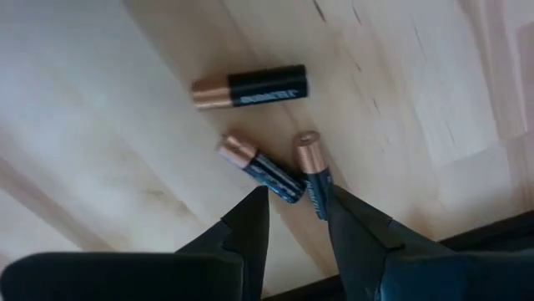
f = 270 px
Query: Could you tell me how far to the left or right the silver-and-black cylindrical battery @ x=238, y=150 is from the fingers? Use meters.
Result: Left by 0.025 m
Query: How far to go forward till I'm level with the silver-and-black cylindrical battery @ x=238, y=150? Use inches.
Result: 0.9 in
